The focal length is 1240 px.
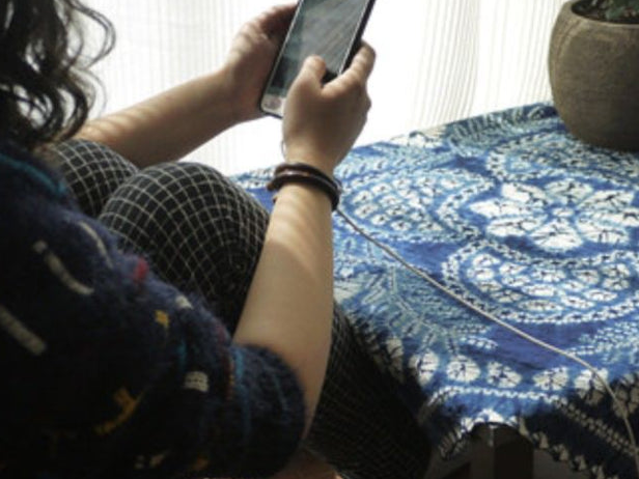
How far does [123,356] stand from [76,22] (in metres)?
0.19

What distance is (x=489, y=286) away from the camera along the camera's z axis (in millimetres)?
993

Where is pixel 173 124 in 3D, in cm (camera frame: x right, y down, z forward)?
(-12, -9, 105)

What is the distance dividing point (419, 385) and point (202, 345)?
0.86 ft

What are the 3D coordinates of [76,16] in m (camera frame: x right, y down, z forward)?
(-0.13, -0.12, 0.69)

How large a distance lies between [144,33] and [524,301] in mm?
534

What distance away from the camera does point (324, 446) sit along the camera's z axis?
1.03 m

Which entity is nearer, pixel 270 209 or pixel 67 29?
pixel 67 29

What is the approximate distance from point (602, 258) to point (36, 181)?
22.5 inches

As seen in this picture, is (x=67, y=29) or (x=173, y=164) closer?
(x=67, y=29)

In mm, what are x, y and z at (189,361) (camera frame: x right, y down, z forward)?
(-66, 63, 653)

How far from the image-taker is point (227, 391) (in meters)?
0.67

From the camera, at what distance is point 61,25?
25.7 inches

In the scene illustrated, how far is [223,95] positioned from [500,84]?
1.77 feet

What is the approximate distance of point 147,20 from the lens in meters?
1.29

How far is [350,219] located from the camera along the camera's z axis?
1114mm

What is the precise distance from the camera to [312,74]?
907 mm

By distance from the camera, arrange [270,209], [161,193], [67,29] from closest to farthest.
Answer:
[67,29], [161,193], [270,209]

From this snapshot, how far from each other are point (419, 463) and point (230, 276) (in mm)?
331

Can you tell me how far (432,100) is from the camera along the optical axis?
1443mm

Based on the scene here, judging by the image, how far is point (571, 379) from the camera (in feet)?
2.81

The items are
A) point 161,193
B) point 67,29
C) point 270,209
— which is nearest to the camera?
point 67,29

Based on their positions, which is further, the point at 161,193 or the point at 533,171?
the point at 533,171
